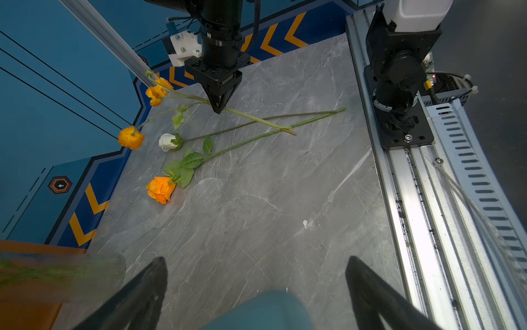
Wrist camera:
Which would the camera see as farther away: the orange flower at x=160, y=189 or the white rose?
the white rose
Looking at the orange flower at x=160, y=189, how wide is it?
2.2 inches
